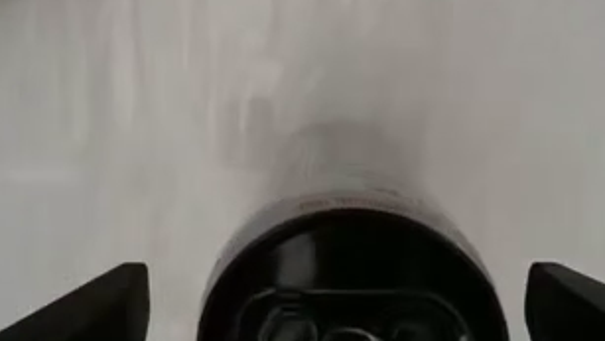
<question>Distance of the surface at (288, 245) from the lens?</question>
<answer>9.8 cm.</answer>
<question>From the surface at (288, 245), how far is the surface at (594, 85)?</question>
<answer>19.7 cm.</answer>
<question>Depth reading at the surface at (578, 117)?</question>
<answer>25.4 cm.</answer>
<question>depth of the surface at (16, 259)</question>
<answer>27.0 cm.</answer>
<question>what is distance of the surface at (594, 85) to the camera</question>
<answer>25.2 cm.</answer>
